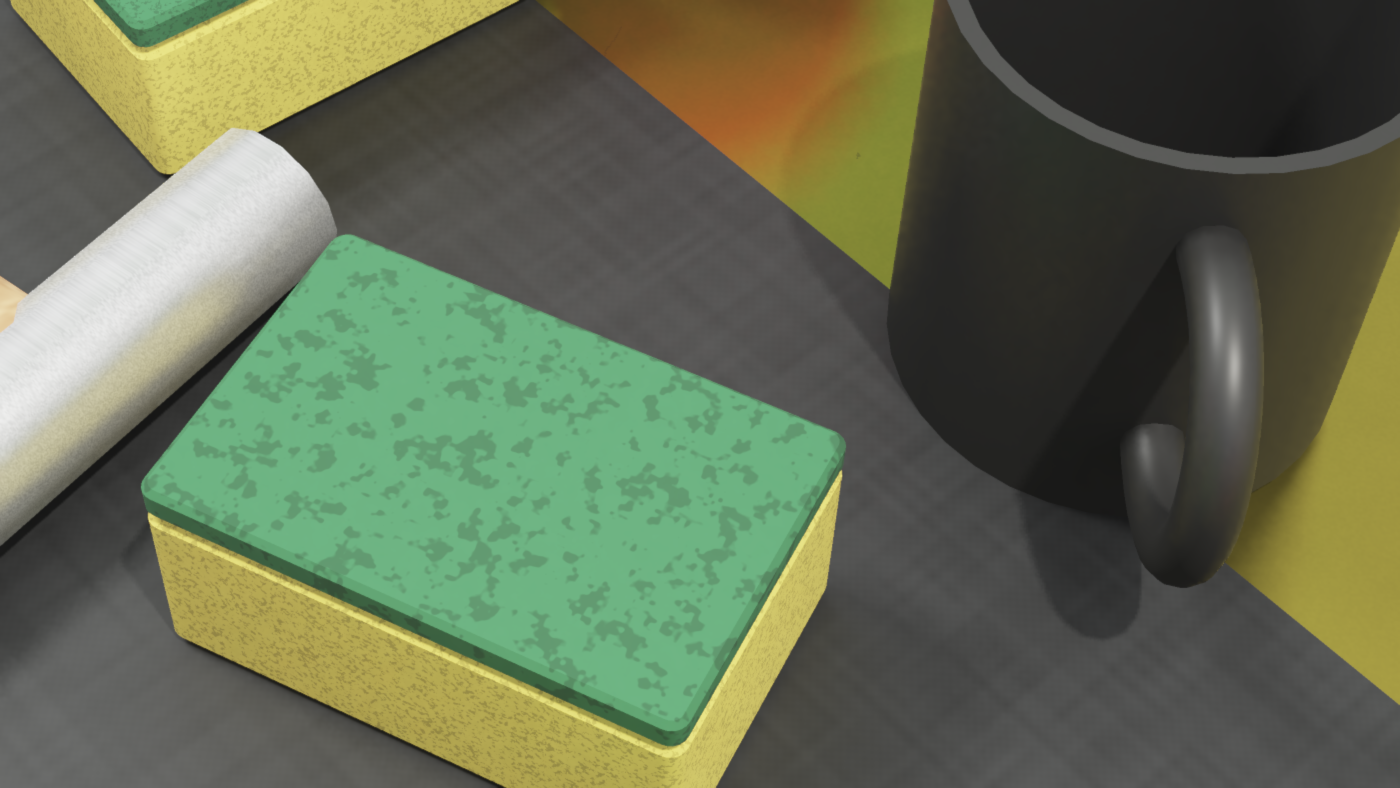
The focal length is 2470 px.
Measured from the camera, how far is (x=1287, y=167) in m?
0.335

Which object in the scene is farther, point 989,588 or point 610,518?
point 989,588

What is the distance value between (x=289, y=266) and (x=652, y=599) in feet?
0.336

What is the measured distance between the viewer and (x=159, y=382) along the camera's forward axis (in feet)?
1.275

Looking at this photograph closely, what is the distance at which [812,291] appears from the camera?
42.4 centimetres

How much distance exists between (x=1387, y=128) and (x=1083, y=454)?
74 mm

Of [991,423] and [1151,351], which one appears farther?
[991,423]

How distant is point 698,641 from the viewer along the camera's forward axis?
0.334 meters

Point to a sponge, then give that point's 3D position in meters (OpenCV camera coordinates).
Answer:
(495, 530), at (-0.028, 0.019, 0.344)

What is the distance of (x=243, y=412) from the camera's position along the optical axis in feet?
1.163

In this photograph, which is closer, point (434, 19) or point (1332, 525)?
point (1332, 525)

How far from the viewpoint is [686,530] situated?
345mm

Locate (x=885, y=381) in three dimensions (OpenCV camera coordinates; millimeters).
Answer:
(31, -2, 413)

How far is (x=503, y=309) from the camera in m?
0.368

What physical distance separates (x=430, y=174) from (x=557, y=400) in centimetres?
9.3

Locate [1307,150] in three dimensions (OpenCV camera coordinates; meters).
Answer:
(0.101, -0.041, 0.412)

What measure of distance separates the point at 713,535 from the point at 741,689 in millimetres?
24

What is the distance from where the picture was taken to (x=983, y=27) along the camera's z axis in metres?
0.397
